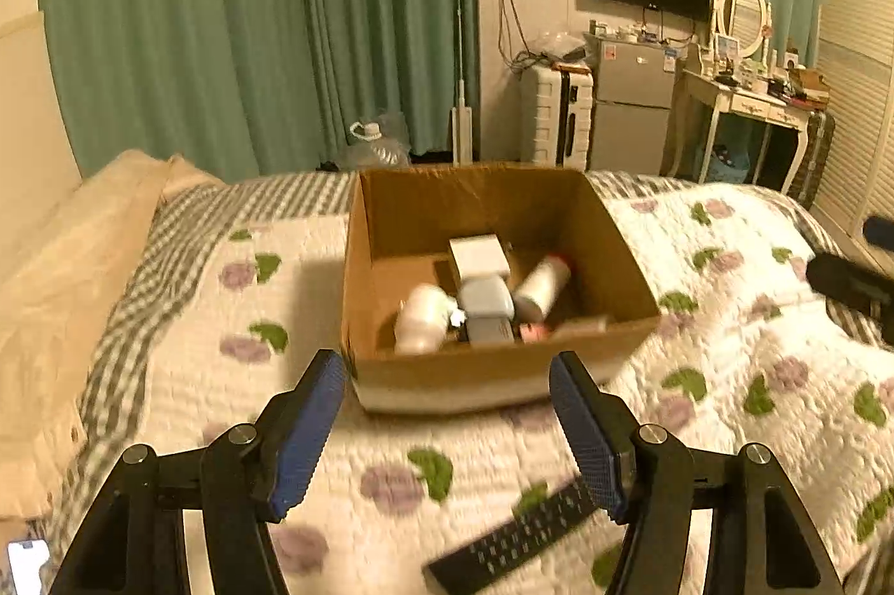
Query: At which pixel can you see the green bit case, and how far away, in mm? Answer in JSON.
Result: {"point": null, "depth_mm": null}
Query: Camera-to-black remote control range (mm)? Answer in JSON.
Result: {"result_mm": 214}
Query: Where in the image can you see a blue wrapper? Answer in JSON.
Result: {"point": null}
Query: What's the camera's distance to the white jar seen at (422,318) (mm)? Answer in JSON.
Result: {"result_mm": 312}
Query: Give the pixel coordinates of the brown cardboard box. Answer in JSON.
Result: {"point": [498, 369]}
